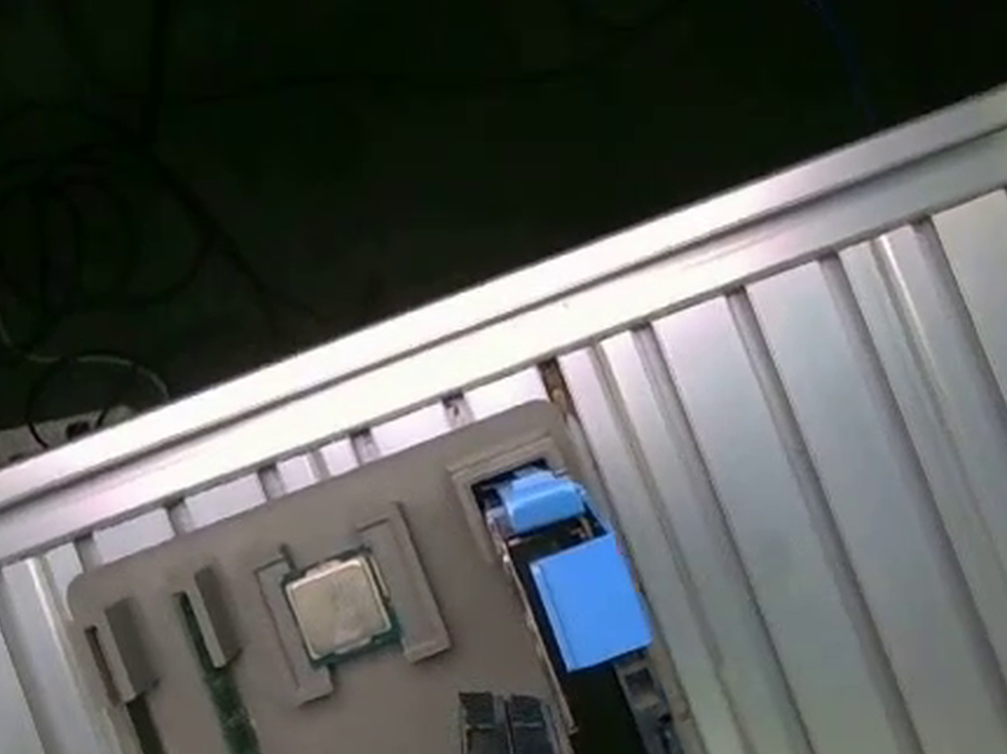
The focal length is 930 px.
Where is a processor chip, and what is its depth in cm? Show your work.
Pixel: (336, 600)
Opposite edges: (323, 566), (356, 651)
Size in the image = √((356 - 323)² + (651 - 566)²) = 91 px
Real size ≈ 3.5 cm
Distance = focal length × real size / size in the image = 930 × 3.5 / 91 = 35.8 cm
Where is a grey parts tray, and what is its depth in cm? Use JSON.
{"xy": [289, 649], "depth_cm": 35.1}
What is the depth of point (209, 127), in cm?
122.9
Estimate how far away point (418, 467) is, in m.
0.362
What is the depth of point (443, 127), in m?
1.221
